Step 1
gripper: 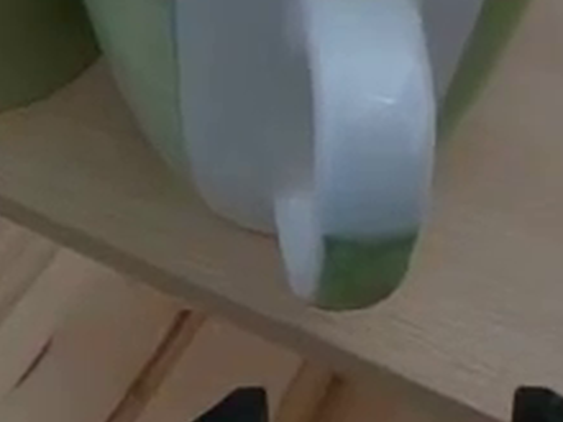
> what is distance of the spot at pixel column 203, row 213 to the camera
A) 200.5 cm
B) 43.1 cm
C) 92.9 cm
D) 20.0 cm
D
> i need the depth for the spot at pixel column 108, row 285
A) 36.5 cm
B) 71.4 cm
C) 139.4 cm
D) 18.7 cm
A
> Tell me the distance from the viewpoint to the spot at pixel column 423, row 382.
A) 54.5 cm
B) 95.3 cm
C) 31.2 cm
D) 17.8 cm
D
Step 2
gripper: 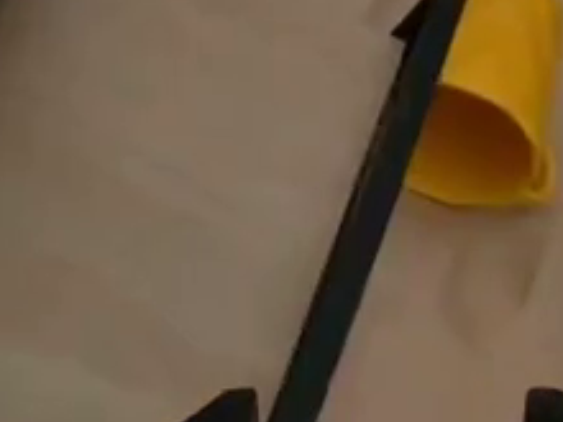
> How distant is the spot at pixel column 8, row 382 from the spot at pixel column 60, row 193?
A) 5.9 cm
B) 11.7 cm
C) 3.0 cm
A
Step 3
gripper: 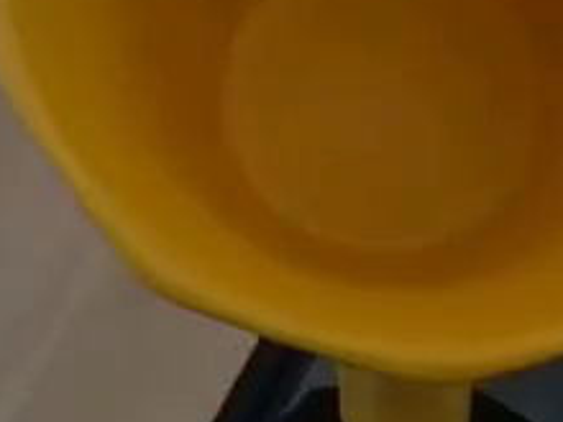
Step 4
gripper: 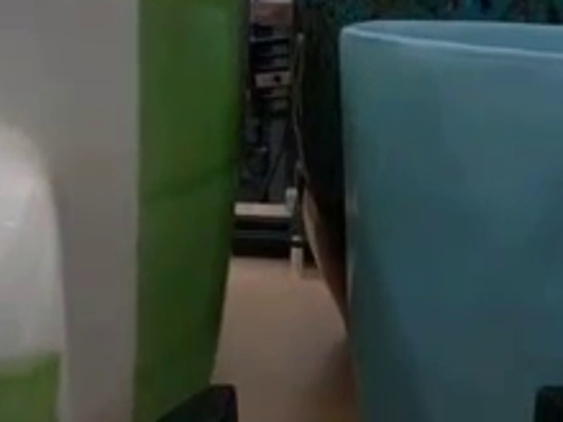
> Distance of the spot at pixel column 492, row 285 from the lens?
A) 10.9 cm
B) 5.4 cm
A
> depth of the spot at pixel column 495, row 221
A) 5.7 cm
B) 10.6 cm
B
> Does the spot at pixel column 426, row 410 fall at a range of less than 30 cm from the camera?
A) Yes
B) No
A
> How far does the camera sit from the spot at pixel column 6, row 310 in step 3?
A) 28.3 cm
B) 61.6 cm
A
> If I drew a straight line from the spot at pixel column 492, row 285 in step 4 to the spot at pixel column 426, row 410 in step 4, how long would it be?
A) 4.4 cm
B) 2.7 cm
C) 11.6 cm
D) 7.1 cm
B
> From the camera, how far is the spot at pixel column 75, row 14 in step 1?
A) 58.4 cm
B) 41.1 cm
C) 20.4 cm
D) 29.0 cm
C
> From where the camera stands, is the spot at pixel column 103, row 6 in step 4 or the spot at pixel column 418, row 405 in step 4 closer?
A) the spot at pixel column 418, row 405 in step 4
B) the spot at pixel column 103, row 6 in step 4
B
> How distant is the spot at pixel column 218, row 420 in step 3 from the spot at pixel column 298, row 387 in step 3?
3.1 cm
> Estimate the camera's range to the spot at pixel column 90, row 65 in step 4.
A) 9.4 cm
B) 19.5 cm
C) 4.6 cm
A
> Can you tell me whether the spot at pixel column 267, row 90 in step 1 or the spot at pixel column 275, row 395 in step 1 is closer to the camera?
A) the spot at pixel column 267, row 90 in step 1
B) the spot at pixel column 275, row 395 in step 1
A
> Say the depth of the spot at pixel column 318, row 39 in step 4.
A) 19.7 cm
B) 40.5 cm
A
